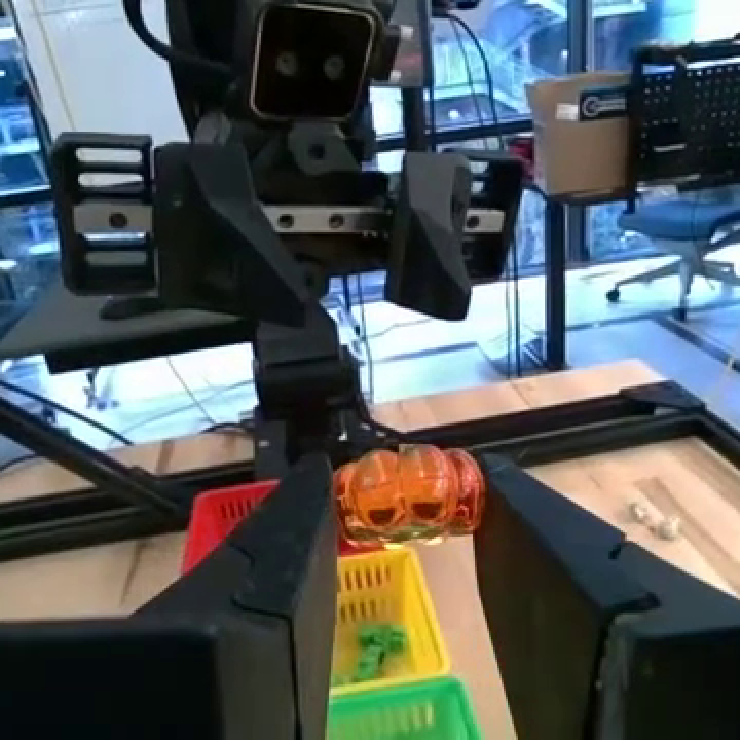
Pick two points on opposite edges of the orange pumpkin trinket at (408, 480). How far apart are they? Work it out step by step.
Real span ≈ 1.4 cm
Edge pixels: (405, 444), (414, 538)
Span in pixels = √((414 − 405)² + (538 − 444)²) = 94 px
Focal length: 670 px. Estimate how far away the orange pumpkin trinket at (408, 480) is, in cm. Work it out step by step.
Depth = focal length × real span / span in pixels = 670 × 1.4 / 94 = 10.0 cm
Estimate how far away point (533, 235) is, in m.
3.328
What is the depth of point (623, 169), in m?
2.140
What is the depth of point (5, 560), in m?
0.587
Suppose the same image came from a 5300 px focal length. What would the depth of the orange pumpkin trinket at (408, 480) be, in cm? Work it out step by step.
Depth = focal length × real span / span in pixels = 5300 × 1.4 / 94 = 78.9 cm
